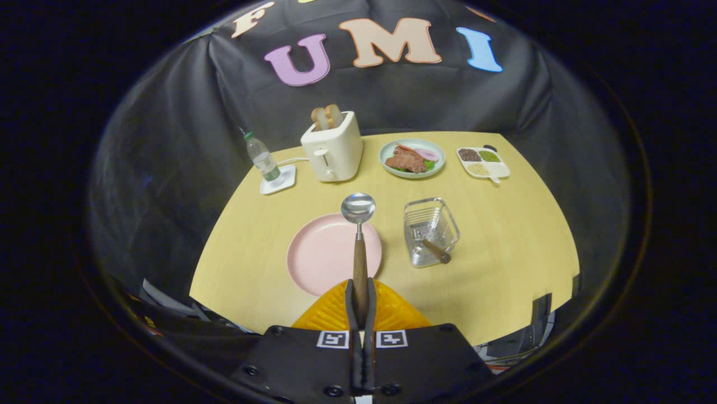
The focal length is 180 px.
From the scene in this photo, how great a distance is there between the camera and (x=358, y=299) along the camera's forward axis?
4.55 inches

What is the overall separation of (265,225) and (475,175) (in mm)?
614

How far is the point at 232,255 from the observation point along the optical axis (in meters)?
0.420

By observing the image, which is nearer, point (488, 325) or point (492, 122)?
point (488, 325)

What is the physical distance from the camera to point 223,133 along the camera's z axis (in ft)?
2.320

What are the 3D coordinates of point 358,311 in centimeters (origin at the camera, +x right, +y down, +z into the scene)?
(-0.3, 7.8, 10.5)

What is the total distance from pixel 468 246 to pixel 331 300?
32.2 cm

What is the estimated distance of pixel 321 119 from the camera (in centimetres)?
44.8

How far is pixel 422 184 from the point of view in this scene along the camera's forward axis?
1.523 ft

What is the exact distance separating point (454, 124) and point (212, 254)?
109.6cm

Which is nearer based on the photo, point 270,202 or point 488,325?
point 488,325

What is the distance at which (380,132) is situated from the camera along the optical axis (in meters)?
0.763

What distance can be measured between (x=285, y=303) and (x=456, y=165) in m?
0.611

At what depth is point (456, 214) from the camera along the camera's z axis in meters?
0.382

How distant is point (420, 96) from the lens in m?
0.584

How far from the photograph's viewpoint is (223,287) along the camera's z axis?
34.9 cm

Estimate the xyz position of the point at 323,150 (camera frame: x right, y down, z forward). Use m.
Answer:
(-0.097, -0.168, 0.427)

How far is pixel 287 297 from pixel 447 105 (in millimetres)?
912

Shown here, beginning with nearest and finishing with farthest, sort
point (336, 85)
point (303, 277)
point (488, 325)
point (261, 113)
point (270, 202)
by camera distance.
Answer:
1. point (488, 325)
2. point (303, 277)
3. point (270, 202)
4. point (336, 85)
5. point (261, 113)

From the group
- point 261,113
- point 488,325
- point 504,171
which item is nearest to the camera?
point 488,325

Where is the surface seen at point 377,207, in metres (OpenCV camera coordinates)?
(0.035, -0.004, 0.444)

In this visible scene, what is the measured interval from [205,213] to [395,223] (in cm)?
119.6
